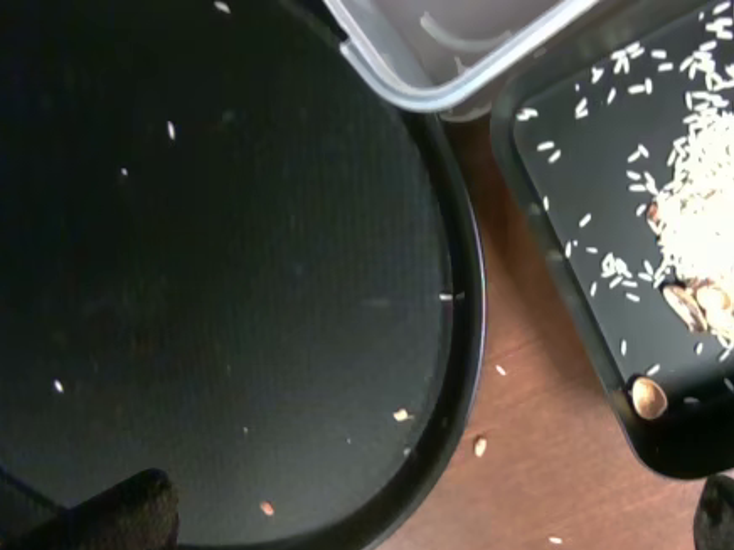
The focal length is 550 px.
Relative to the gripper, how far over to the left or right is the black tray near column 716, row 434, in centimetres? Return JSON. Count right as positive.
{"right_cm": 13.1}
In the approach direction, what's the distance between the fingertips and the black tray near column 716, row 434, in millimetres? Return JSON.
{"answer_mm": 133}
